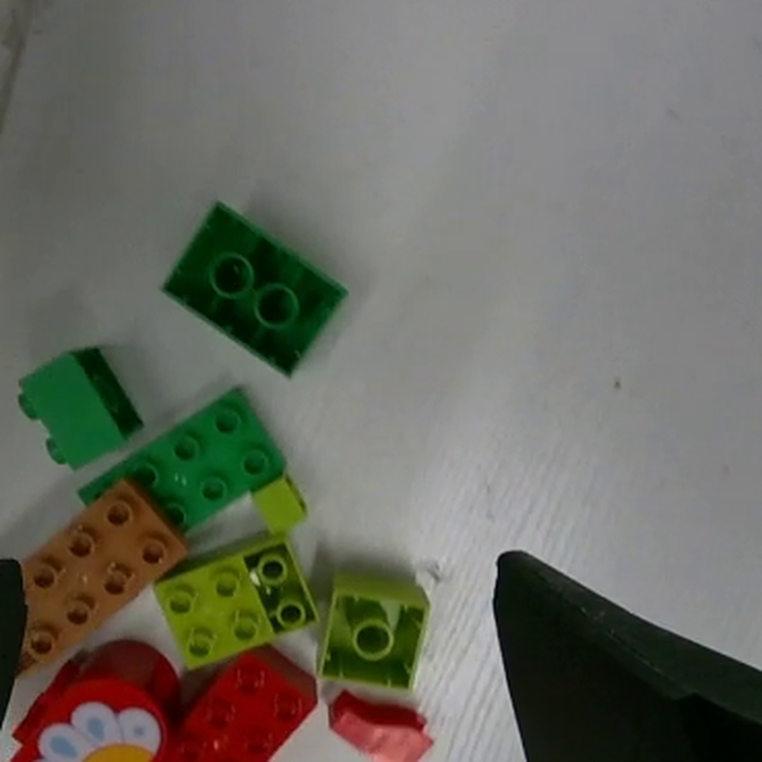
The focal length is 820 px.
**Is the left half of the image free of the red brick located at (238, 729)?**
no

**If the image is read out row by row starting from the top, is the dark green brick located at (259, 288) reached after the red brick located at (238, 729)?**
no

